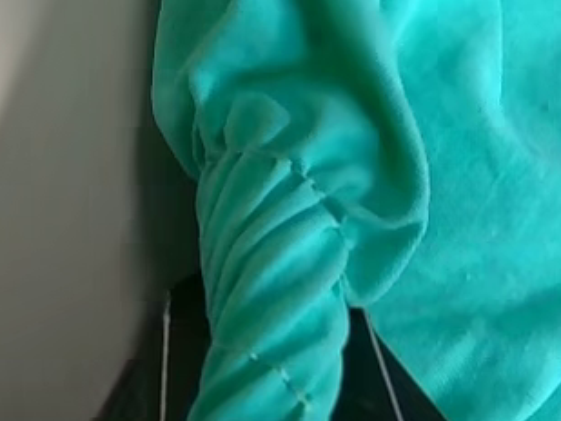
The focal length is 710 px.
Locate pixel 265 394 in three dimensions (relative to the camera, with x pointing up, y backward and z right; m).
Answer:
(-0.016, -0.060, -0.001)

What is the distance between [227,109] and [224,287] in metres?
0.020

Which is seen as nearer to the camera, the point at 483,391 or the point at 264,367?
the point at 264,367

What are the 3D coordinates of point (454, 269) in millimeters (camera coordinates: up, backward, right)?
(-8, -102, 24)

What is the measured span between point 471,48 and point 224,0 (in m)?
0.046

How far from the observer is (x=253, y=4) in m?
0.074

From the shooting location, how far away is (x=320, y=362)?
0.064 metres

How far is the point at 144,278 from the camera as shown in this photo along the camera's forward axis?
8.8 centimetres

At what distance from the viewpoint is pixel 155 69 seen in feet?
0.289

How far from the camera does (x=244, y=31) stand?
7.4 centimetres

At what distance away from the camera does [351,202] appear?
77 mm

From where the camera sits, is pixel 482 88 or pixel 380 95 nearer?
pixel 380 95

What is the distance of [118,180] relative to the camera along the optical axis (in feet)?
0.285

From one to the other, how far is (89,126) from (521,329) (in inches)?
2.72

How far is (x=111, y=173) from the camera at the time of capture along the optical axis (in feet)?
0.283

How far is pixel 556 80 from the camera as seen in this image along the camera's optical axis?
0.125m

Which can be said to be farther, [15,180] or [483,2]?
[483,2]

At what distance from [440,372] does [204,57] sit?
0.180 ft

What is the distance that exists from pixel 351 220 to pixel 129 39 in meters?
0.038

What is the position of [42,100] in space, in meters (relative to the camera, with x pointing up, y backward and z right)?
(0.013, -0.080, -0.028)
